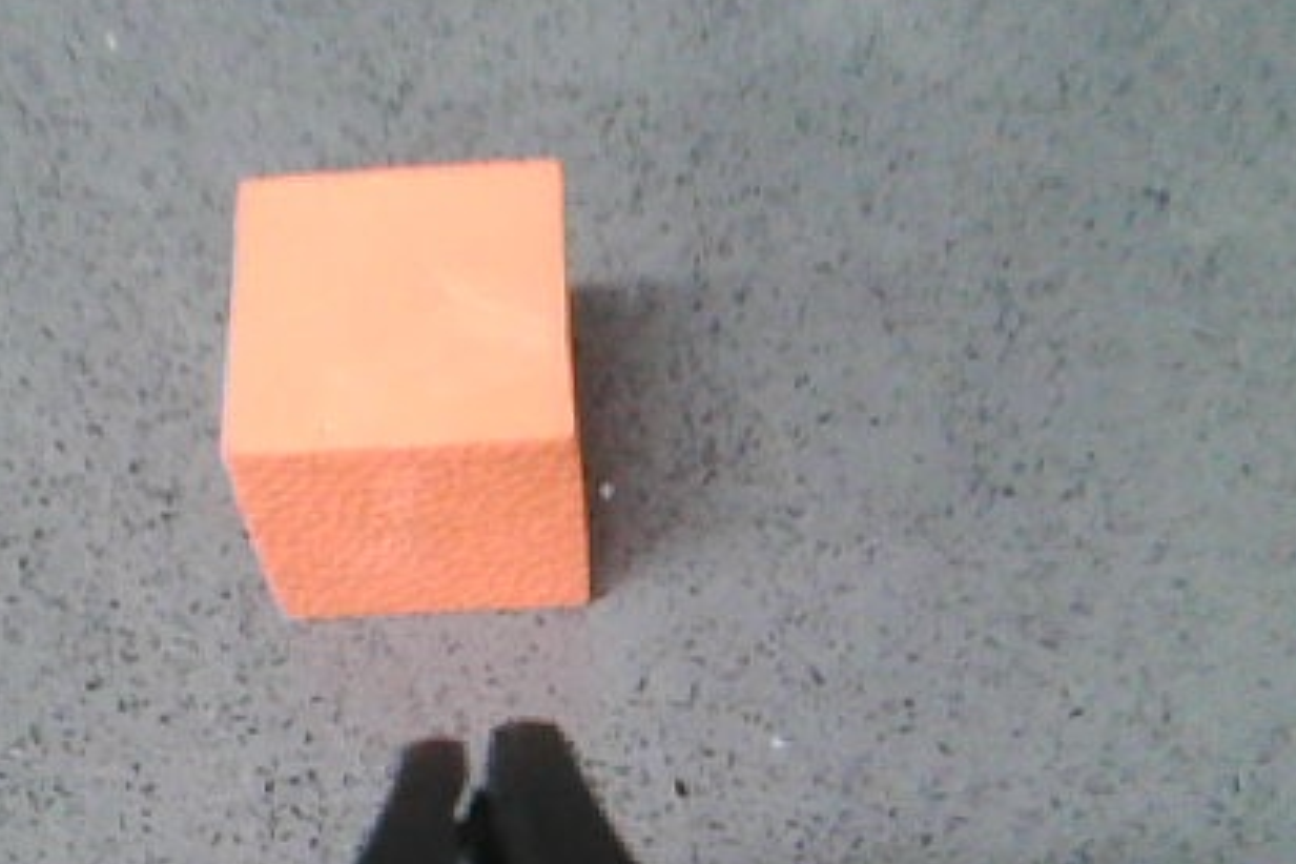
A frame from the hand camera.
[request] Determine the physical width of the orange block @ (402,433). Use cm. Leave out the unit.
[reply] 5.7
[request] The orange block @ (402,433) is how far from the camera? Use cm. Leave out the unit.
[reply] 25.1
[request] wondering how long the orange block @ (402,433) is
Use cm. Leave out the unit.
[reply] 8.2
